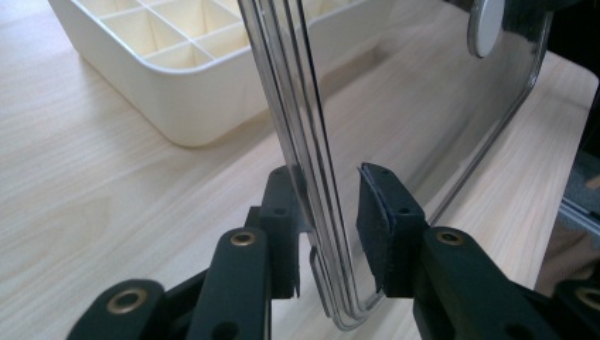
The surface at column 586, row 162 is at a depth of 131cm.
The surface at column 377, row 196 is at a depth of 9cm.
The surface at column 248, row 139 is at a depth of 25cm.
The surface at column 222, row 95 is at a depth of 21cm.
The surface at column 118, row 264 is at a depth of 18cm.
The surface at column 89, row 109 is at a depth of 25cm.
